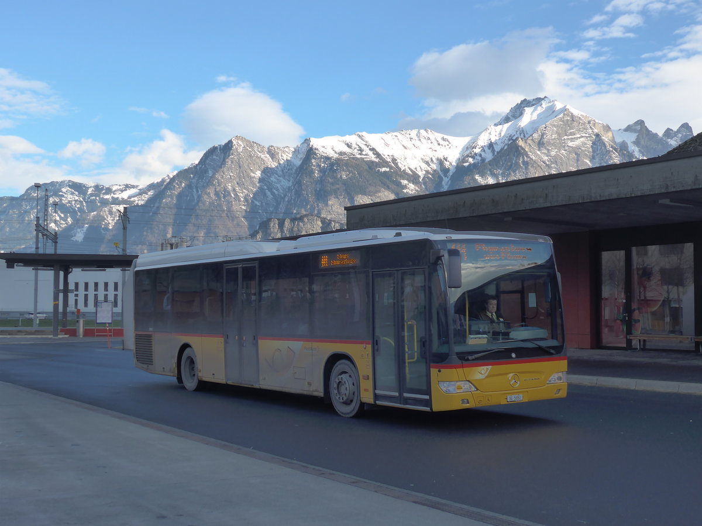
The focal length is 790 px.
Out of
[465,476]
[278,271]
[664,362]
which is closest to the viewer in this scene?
[465,476]

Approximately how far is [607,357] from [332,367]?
12.0 meters

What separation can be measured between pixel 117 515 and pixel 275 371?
299 inches

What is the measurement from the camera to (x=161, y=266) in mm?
17297

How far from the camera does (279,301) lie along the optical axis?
13.5 m

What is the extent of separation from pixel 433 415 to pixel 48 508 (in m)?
7.31

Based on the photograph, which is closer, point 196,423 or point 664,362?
point 196,423

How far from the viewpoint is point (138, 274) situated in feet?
59.9

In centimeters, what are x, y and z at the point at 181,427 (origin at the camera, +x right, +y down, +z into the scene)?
(-245, 238, 1141)

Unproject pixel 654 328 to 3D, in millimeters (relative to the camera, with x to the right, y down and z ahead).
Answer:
(9022, 1940, 23438)

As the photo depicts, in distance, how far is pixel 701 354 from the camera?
21.5m

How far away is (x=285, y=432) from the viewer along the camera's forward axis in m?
10.9

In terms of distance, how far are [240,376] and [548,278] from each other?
6.10 m

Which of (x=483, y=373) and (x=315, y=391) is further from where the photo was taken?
(x=315, y=391)

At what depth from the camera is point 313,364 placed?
1254 cm

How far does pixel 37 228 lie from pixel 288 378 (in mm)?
60329

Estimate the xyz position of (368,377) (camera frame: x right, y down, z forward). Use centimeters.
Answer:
(26, 166, 1142)

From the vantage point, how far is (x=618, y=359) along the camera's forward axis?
20969 millimetres

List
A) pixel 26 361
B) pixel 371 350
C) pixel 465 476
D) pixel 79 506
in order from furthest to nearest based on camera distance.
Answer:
pixel 26 361 > pixel 371 350 > pixel 465 476 > pixel 79 506

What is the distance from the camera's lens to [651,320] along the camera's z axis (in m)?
23.5

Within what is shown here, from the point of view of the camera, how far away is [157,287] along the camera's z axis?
57.2 ft

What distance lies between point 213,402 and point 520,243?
21.8 feet

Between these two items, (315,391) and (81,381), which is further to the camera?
(81,381)
